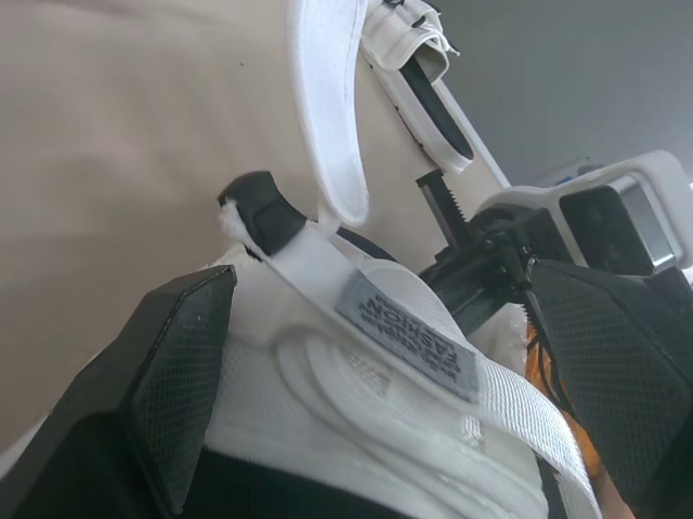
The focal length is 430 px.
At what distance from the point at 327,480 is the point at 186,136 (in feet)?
0.49

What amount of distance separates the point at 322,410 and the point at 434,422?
25 millimetres

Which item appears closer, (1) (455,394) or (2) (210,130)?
(1) (455,394)

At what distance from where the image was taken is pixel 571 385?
0.08 metres

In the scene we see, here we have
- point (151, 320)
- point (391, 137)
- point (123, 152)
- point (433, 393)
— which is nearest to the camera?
point (151, 320)

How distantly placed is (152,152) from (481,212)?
16.7cm

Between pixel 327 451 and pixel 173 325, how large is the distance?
0.137 feet

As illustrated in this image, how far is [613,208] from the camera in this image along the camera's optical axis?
0.560ft

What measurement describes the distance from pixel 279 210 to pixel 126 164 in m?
0.09

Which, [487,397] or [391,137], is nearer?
[487,397]

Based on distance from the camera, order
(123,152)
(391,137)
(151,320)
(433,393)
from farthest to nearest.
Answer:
1. (391,137)
2. (123,152)
3. (433,393)
4. (151,320)

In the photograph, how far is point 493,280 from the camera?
206 millimetres

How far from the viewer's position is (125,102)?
16.4 cm

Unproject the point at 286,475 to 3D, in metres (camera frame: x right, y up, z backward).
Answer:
(-0.013, -0.043, -0.084)

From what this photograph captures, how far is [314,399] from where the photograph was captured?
0.291ft

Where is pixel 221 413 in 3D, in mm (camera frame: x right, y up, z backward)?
(-26, -32, -86)

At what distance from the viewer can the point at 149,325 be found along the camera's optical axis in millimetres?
67

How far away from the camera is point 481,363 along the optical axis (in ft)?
0.34

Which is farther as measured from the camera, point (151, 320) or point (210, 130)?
point (210, 130)

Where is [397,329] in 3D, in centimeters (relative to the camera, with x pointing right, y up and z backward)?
(1.1, -1.6, -9.6)

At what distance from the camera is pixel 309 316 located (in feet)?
0.31

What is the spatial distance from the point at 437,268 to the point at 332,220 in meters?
0.10

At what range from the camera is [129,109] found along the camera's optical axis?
0.16m
